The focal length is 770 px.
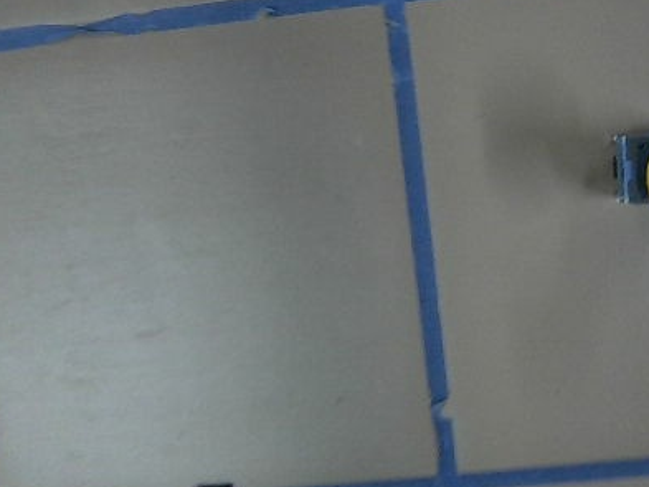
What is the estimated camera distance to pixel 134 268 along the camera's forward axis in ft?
1.278

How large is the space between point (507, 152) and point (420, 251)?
6.2 centimetres

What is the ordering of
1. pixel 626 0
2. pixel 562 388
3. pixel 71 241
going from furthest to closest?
pixel 71 241 → pixel 562 388 → pixel 626 0

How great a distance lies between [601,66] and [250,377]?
0.737 feet

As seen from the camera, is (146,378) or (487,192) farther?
(146,378)

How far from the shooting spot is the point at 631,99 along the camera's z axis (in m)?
0.336

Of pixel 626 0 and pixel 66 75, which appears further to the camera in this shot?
pixel 66 75

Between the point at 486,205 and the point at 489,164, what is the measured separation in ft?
0.064

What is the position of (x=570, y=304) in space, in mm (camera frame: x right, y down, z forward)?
(117, 29, 357)

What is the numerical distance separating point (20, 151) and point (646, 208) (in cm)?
30.0

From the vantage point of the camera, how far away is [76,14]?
37.3 centimetres

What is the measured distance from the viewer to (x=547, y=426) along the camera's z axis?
1.209 ft

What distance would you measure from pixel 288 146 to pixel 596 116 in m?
0.144

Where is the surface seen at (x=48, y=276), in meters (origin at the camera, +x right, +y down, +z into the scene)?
(-0.135, 0.016, 0.398)

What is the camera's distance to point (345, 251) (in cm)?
37.1

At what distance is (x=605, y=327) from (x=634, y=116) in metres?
0.101

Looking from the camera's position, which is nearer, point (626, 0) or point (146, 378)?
point (626, 0)

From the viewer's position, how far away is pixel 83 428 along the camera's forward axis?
40.9cm

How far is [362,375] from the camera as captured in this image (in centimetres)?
38.0

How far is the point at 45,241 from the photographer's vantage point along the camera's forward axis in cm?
39.5

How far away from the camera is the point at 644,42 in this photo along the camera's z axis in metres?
0.331

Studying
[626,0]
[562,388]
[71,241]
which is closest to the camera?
[626,0]

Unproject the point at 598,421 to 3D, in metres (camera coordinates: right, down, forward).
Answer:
(0.133, 0.087, 0.364)
